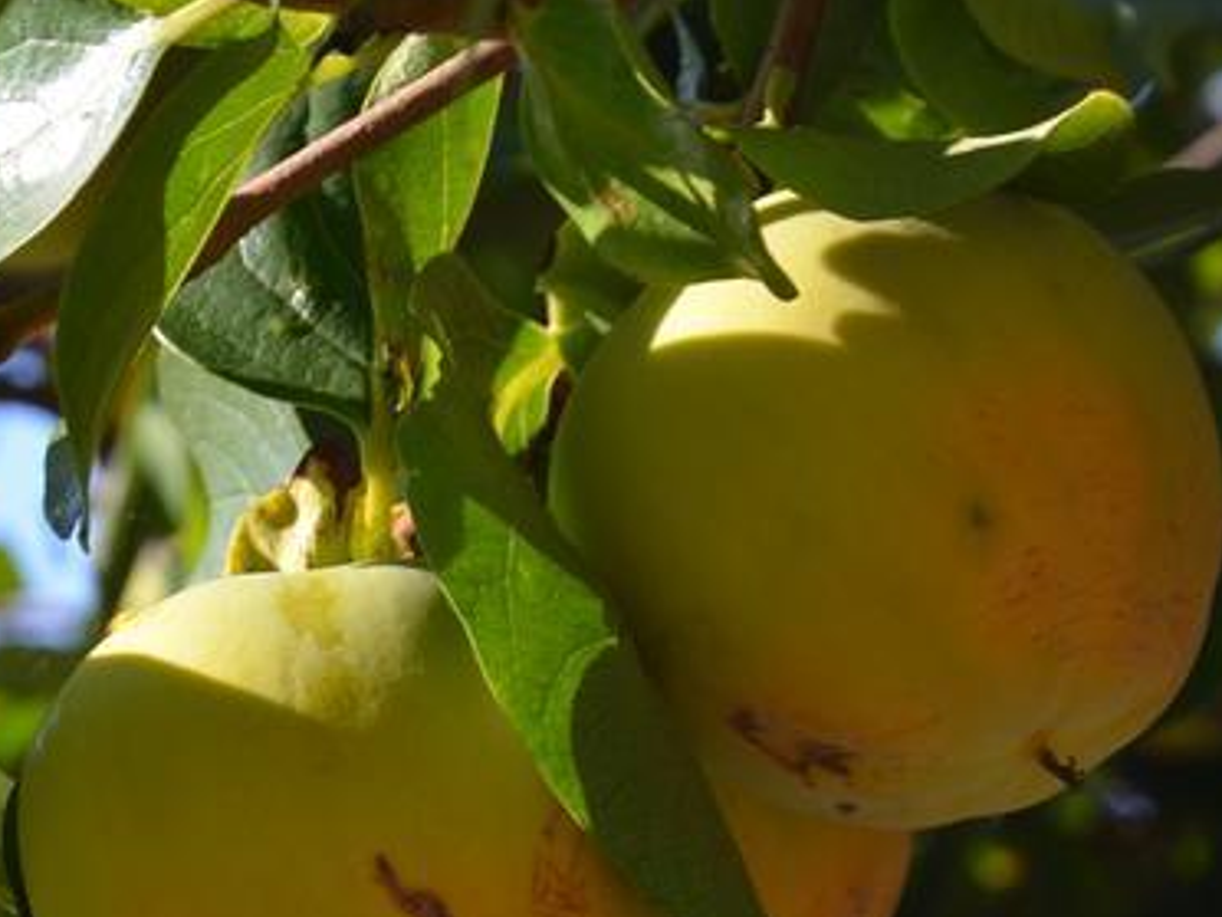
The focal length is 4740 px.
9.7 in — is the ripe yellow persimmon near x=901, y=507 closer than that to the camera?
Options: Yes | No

No

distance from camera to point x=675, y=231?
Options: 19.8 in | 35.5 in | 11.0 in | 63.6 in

19.8 in

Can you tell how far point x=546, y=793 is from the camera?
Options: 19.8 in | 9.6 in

19.8 in

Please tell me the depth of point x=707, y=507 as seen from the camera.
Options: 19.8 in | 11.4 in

19.8 in

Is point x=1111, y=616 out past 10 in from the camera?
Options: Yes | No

Yes

